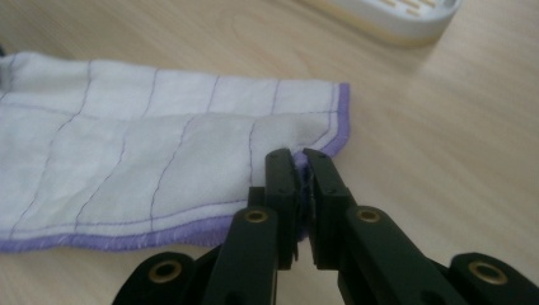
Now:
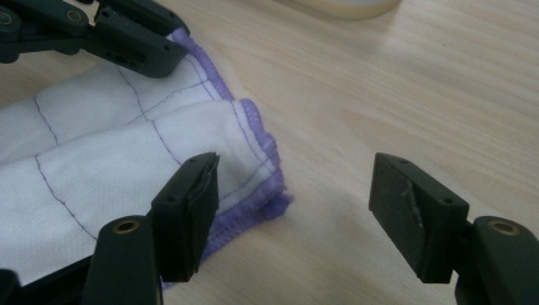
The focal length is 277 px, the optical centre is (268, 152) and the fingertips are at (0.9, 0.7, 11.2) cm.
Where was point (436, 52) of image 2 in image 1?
[461, 78]
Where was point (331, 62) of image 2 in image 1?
[380, 74]
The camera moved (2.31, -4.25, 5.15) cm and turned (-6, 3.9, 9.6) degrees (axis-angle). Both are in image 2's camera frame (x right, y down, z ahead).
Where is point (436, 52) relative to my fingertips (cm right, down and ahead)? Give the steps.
Match in image 1: (461, 78)
Lens distortion: small
With the camera's turn undone = (461, 78) rotated by (6, -3.9, -9.6) degrees = (424, 20)
Parallax in y = 20 − 52 = -32 px
Pixels from centre = 20 − 152 = -132 px
Depth = (focal length × move down − pixels from centre × move ahead) ÷ parallax = (277 × (-4.25) − (-132) × 5.15) ÷ (-32) = (-1177.25 − (-679.8)) ÷ (-32) = -497.45 ÷ (-32) = 15.5 cm
Right of the camera = (x − centre x) × depth ÷ focal length = (436 − 268) × 15.5 ÷ 277 = 9.4 cm
Down from the camera = (y − centre y) × depth ÷ focal length = (52 − 152) × 15.5 ÷ 277 = -5.6 cm
Offset = (right, down, depth) − fingertips = (9.4, -5.6, 15.5) − (0.9, 0.7, 11.2) = (8.5, -6.3, 4.3) cm
Between the fingers? no
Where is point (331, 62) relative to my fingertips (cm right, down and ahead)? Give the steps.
Match in image 1: (380, 74)
Lens distortion: small
With the camera's turn undone = (380, 74) rotated by (6, -3.9, -9.6) degrees = (345, 27)
Parallax in y = 27 − 62 = -35 px
Pixels from centre = 27 − 152 = -125 px
Depth = (focal length × move down − pixels from centre × move ahead) ÷ parallax = (277 × (-4.25) − (-125) × 5.15) ÷ (-35) = (-1177.25 − (-643.75)) ÷ (-35) = -533.5 ÷ (-35) = 15.2 cm
Right of the camera = (x − centre x) × depth ÷ focal length = (331 − 268) × 15.2 ÷ 277 = 3.5 cm
Down from the camera = (y − centre y) × depth ÷ focal length = (62 − 152) × 15.2 ÷ 277 = -4.9 cm
Offset = (right, down, depth) − fingertips = (3.5, -4.9, 15.2) − (0.9, 0.7, 11.2) = (2.6, -5.6, 4.0) cm
Between the fingers? no
